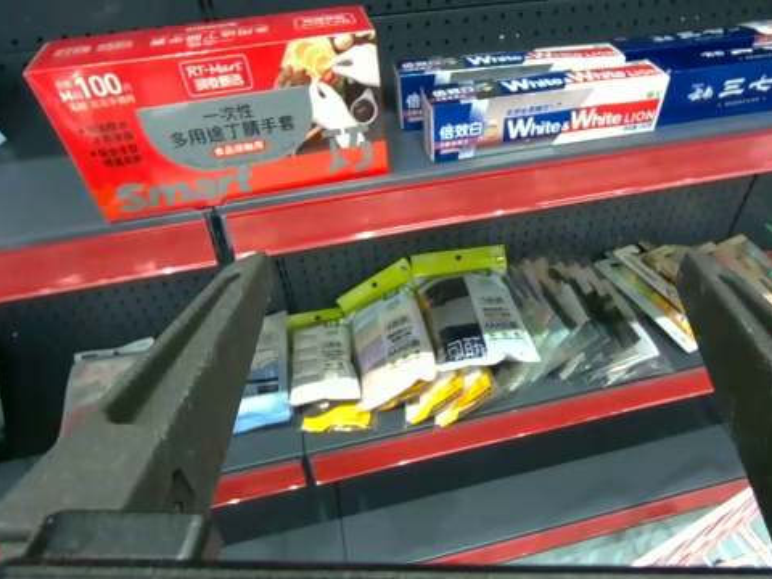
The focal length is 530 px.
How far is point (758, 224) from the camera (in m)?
1.020
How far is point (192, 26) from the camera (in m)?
0.394
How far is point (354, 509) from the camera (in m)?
1.010
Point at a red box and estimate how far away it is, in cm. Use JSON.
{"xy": [205, 113], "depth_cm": 38.4}
